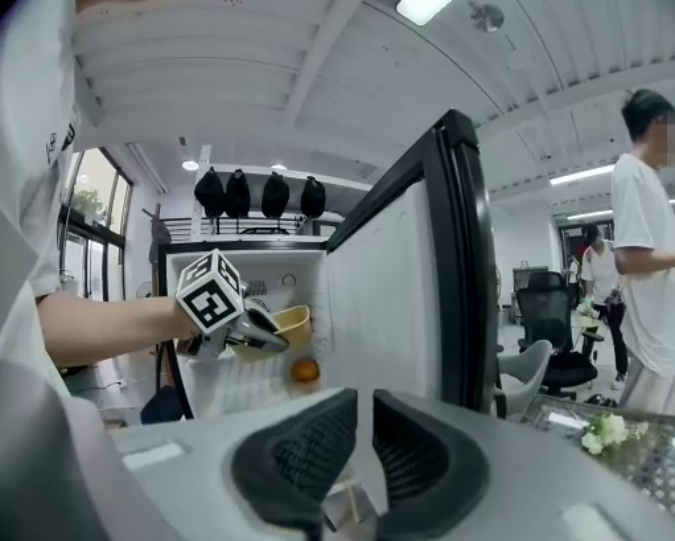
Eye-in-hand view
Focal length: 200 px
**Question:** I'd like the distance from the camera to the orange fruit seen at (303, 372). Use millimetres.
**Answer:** Approximately 625 mm.

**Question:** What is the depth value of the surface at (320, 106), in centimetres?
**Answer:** About 178.6 cm.

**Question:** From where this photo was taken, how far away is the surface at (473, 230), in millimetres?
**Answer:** Roughly 108 mm.

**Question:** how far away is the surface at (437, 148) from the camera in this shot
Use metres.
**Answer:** I'd say 0.121 m.

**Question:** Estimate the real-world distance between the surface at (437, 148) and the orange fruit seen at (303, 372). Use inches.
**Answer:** About 27.1 in apart.

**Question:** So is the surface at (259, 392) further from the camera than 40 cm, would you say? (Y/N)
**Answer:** Y

